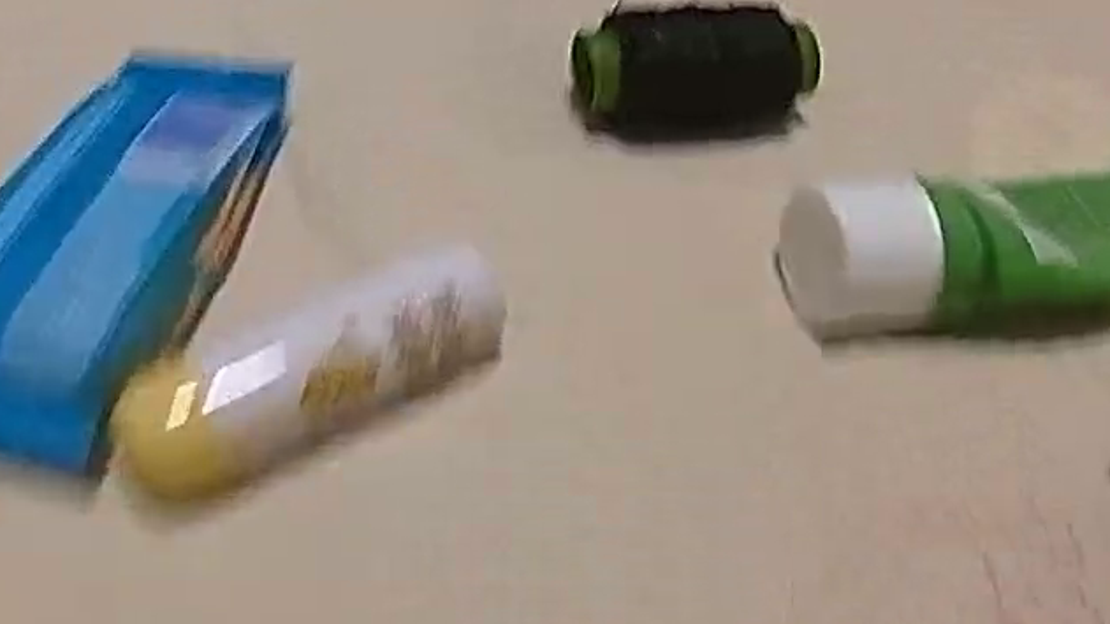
I'm curious how wide the yellow-capped white tube at column 312, row 377 is. [centimetres] Just the number. Answer: 2.1
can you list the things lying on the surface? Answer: blue packet, yellow-capped white tube, dark thread spool, white-capped green tube
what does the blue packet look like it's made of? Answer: it looks like shiny, flexible plastic.
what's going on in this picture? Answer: it's a blurry view of a beige surface with a blue packet, a white tube with a yellow cap, a spool of black thread and a green tube with a white cap lying on it.
Not the pixel distance, the real one: how far is the blue wrapper at column 92, row 262 from the cream bedspread at column 576, row 623 in centimetres? Just the number. Answer: 9.7
What's nearer the camera in this picture, the black spool at column 690, row 78 or the white cap at column 861, row 257? Answer: white cap
Tell me the distance from the camera to the blue wrapper at column 92, row 262. [centimetres] Just the number. Answer: 17.5
